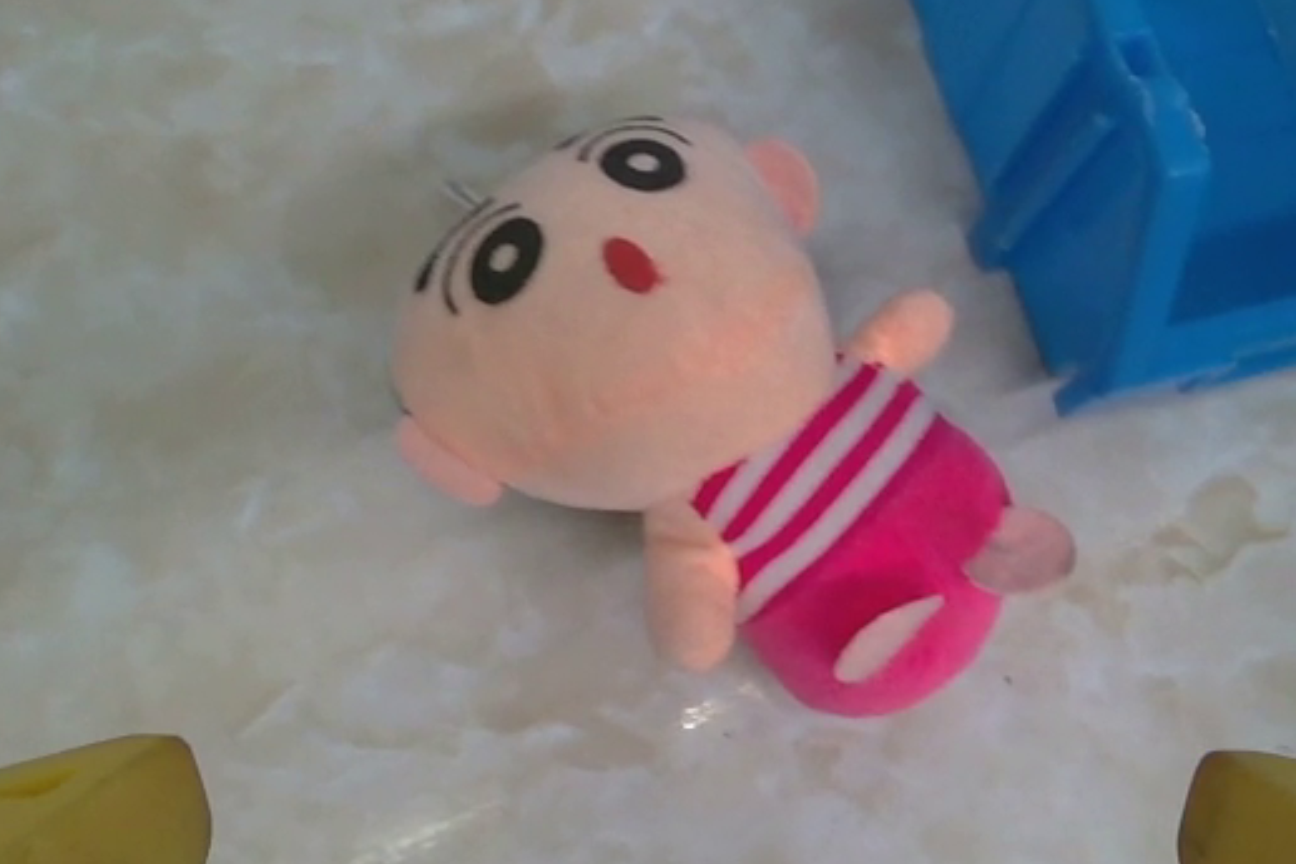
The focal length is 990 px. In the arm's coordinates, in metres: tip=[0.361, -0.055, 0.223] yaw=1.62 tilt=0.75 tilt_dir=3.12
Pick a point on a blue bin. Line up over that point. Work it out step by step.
Blue bin: at (1219, 38)
Going straight down, the gripper lands at: (648, 756)
Gap right in the image ≈ 0.208 m
Gap up in the image ≈ 0.253 m
Image right, in the arm's axes = (cos(yaw), sin(yaw)) = (cos(1.62), sin(1.62)) = (-0.049, 0.999)
Image up, in the arm's axes = (-sin(yaw), cos(yaw)) = (-0.999, -0.049)
Move = gap right × image right + gap up × image up = 0.208 × (-0.049, 0.999) + 0.253 × (-0.999, -0.049) = (-0.263, 0.195) m
New position = tip + move = (0.361, -0.055) + (-0.263, 0.195) = (0.098, 0.140) m
Length of the move = √((-0.263)² + 0.195²) = 0.327 m
Lined up before moving (within 0.02 m)? 0.327 ≥ 0.02, so no
